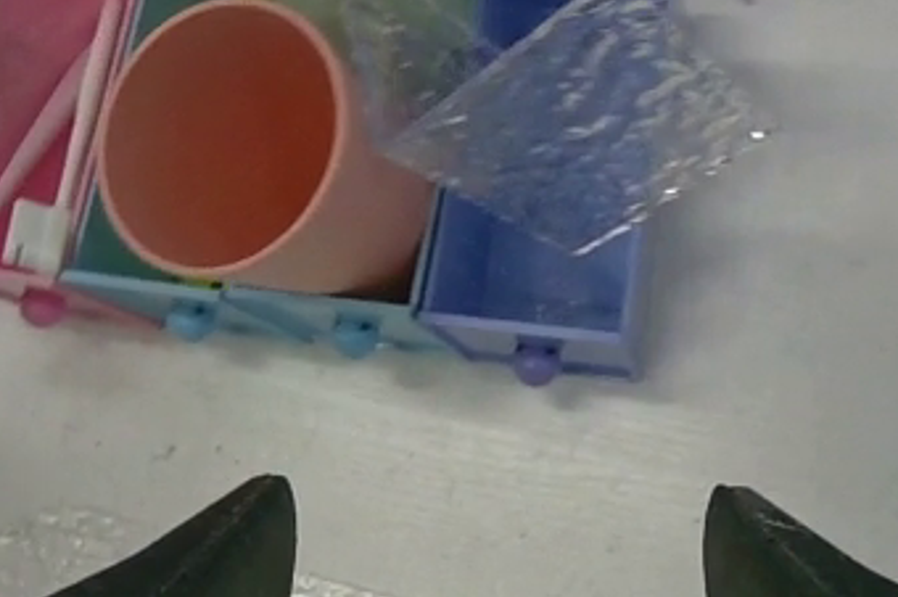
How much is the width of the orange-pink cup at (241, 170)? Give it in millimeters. 91 mm
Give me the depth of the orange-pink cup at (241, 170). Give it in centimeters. Roughly 37 cm from the viewpoint.
